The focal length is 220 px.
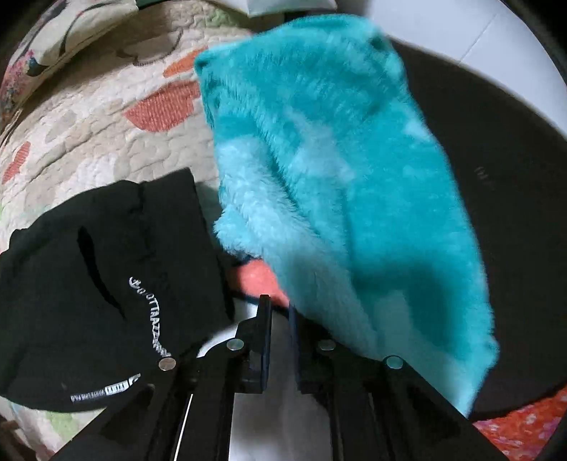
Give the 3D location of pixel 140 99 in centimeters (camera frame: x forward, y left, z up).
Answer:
(19.8, 17.8, 17.0)

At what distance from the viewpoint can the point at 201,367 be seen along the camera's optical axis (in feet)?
0.198

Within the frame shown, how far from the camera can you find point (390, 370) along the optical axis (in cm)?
5.8

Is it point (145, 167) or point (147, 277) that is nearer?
point (147, 277)

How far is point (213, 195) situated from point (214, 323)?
0.352 feet

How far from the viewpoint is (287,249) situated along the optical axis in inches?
3.80

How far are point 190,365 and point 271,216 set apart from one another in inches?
2.79

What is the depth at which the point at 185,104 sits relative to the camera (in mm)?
204

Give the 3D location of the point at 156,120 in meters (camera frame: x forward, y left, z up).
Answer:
(0.195, 0.140, 0.126)

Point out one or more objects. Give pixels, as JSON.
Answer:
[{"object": "teal fleece", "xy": [336, 176]}]

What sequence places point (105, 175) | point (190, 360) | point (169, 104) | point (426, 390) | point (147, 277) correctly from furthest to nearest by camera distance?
point (169, 104) > point (105, 175) > point (147, 277) > point (190, 360) > point (426, 390)

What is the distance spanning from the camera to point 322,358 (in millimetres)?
70

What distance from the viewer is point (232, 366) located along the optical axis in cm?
6.6

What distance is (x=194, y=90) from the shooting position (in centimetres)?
21.0

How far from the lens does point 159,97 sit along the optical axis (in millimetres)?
202

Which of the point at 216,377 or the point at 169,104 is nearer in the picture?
the point at 216,377

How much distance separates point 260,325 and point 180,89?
271mm
